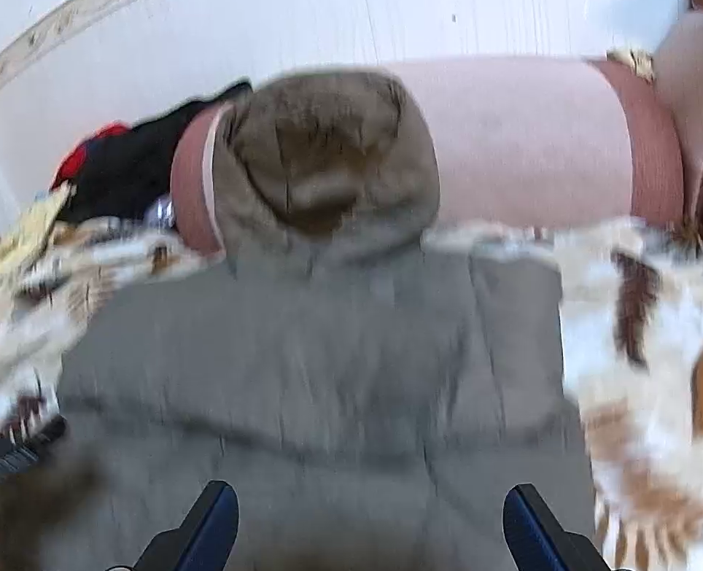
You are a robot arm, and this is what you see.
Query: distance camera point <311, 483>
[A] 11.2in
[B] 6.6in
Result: A
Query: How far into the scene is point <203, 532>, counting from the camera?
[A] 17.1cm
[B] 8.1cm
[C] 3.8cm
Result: B
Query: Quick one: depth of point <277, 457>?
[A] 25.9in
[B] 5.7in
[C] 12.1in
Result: C
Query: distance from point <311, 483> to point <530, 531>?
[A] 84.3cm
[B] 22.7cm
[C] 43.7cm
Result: B
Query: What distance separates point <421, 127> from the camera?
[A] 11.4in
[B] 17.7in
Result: B
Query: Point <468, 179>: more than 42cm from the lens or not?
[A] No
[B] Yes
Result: B
